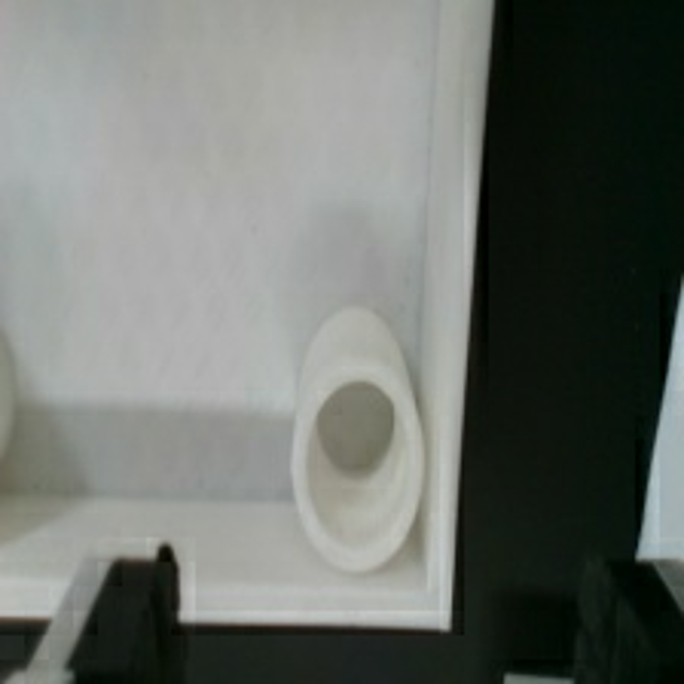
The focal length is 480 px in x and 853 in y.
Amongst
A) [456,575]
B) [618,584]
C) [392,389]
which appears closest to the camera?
[618,584]

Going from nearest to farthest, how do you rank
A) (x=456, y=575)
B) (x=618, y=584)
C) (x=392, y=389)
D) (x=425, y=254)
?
1. (x=618, y=584)
2. (x=392, y=389)
3. (x=425, y=254)
4. (x=456, y=575)

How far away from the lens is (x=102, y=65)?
12.6 cm

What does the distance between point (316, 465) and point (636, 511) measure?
106 mm

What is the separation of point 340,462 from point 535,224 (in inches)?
2.70

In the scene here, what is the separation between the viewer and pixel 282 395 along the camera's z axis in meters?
0.142

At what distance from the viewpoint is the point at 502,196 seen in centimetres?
13.8

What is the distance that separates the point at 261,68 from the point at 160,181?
3.2 cm

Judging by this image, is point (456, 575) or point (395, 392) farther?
point (456, 575)

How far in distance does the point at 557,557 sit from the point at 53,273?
16.0 cm

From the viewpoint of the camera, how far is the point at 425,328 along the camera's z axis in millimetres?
136

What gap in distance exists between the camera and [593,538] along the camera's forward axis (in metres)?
0.157

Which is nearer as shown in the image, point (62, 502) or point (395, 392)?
point (395, 392)

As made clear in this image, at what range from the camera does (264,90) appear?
0.129 metres

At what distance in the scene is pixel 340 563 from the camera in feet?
0.400

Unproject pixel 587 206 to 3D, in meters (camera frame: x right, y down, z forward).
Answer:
(0.069, -0.021, 0.139)

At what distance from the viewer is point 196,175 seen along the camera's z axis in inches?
5.17

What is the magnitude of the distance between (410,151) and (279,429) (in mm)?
59

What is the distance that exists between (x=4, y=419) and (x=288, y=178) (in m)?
0.087

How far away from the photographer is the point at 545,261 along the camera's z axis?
0.463ft

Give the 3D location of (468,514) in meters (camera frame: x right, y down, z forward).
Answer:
(0.039, 0.032, 0.154)

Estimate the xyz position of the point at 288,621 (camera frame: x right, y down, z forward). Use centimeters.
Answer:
(-1.5, 4.1, 12.4)

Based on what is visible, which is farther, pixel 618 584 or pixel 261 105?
pixel 261 105
